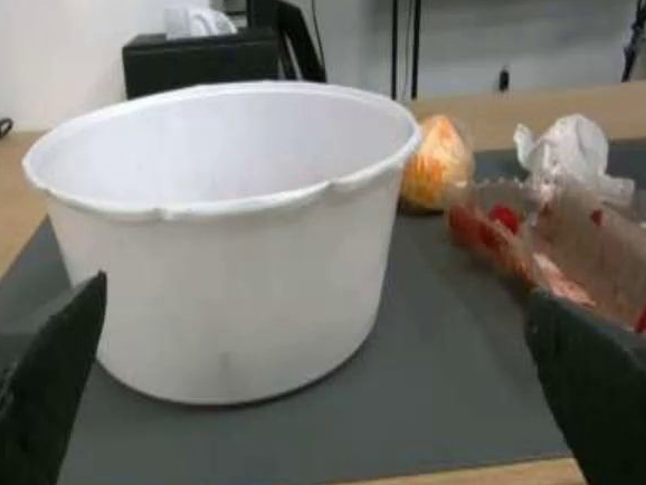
Q: distance camera the point at (x=168, y=55)
Use a full sentence.
A: The range from the camera to the point at (x=168, y=55) is 69.0 centimeters.
Q: Can you see whether the white bowl at (x=226, y=240) or the point at (x=235, y=152) is farther from the camera? Use a full sentence.
A: Of the white bowl at (x=226, y=240) and the point at (x=235, y=152), the more remote from the camera is the point at (x=235, y=152).
Q: depth check: the point at (x=549, y=34) beyond the crumpled white tissue at (x=568, y=152)? Write 1 for yes and 0 for no.
A: 1
Q: Between the crumpled white tissue at (x=568, y=152) and the white bowl at (x=226, y=240), how far is it? Use a full sentence.
A: Measured in 3D, the distance from the white bowl at (x=226, y=240) to the crumpled white tissue at (x=568, y=152) is 38.0 centimeters.
Q: Less than 40 centimeters from the camera: is that where the point at (x=383, y=408) is? Write 1 for yes and 0 for no.
A: 1
Q: What's the z-distance of the point at (x=531, y=172) from the camera? Use a full sentence.
A: The distance between the camera and the point at (x=531, y=172) comes out to 53.2 centimeters.
